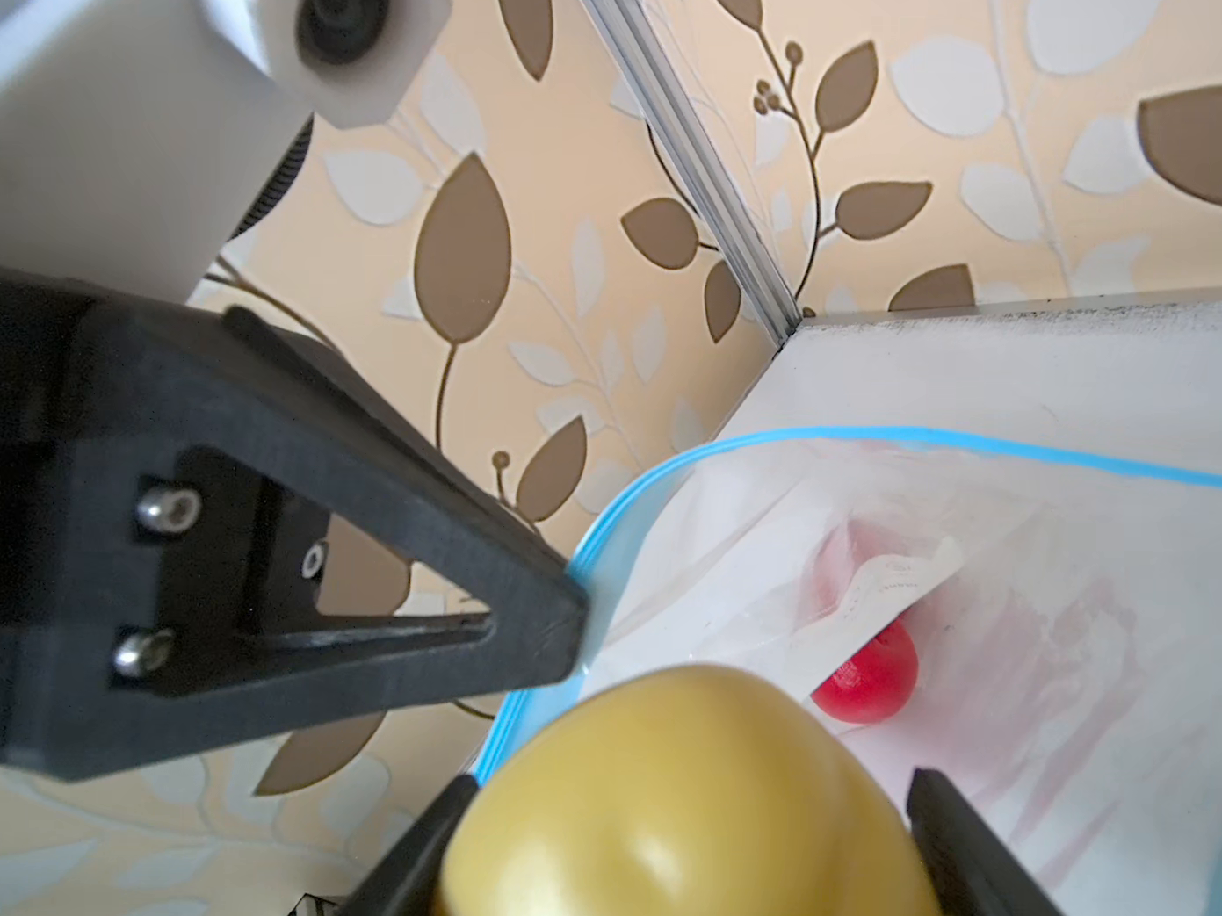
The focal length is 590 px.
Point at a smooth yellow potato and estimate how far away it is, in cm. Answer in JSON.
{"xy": [683, 862], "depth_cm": 6.1}
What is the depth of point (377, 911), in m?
0.067
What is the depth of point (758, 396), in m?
0.640
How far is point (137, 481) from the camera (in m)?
0.084
